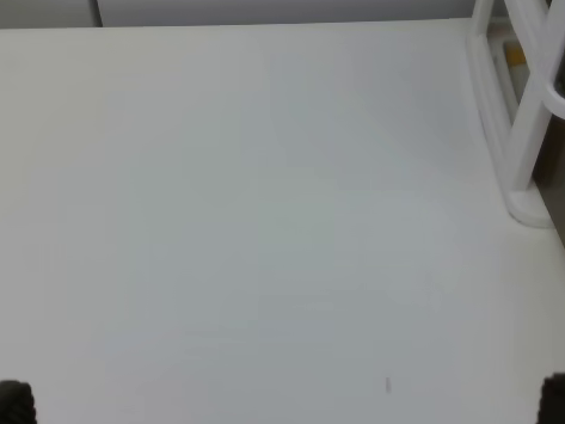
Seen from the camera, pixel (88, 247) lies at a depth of 48.5 cm.
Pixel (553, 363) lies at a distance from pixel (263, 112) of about 28.5 cm.
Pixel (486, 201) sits 52.2 cm from the camera.
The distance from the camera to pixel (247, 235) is 49.5 cm.
